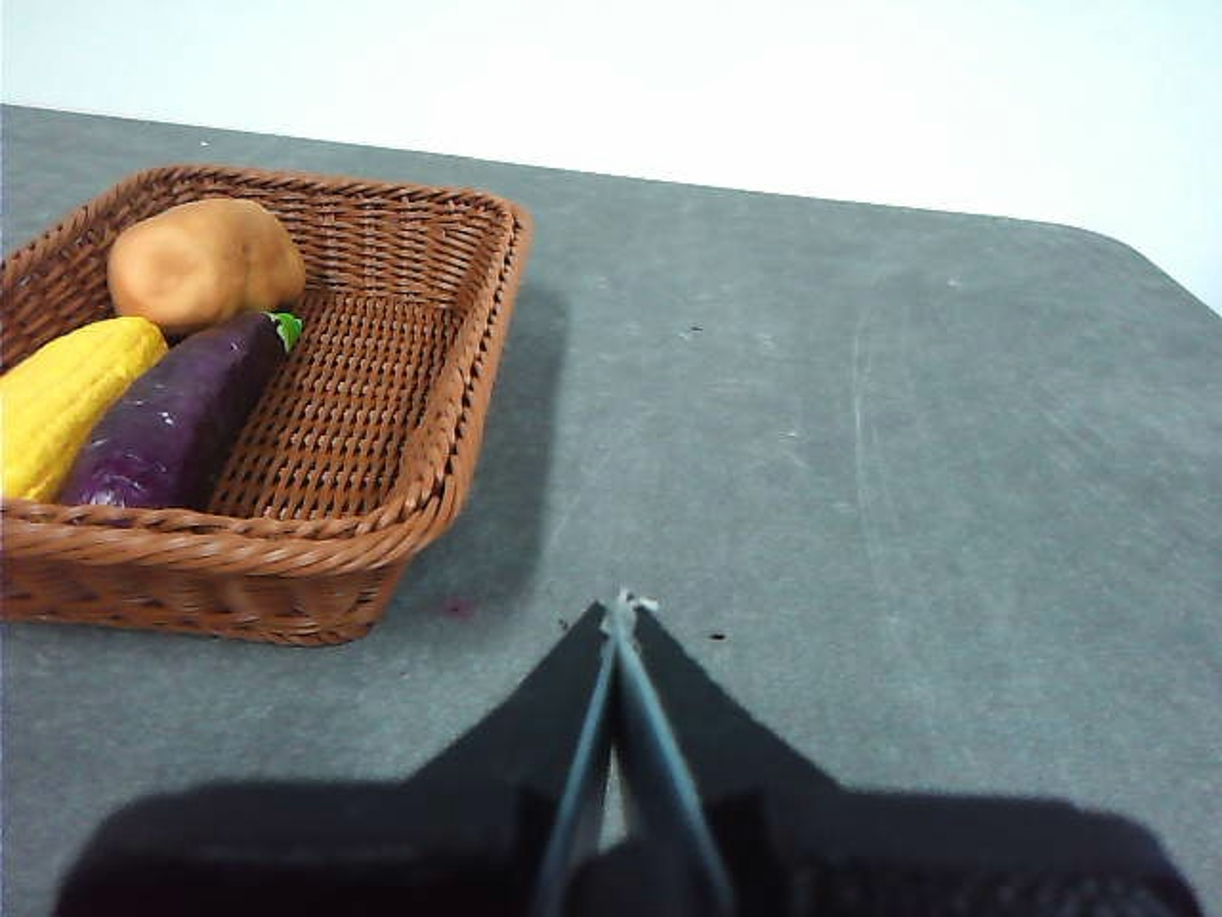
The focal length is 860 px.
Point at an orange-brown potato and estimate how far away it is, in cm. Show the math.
Pixel: (210, 258)
Endpoints: (109, 289), (291, 239)
Apparent span = sqrt((291 - 109)^2 + (289 - 239)^2) = 189 px
Actual span: about 8.2 cm
Depth = focal length * actual span / apparent span = 860 * 8.2 / 189 = 37.3 cm
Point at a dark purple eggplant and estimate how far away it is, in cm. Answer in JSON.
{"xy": [155, 453], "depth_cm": 26.5}
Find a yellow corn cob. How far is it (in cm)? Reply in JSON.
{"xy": [58, 392], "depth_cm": 28.3}
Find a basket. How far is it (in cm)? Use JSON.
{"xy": [350, 469], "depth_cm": 33.6}
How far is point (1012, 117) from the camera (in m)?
0.688
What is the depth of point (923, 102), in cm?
68.4
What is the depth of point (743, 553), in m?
0.337
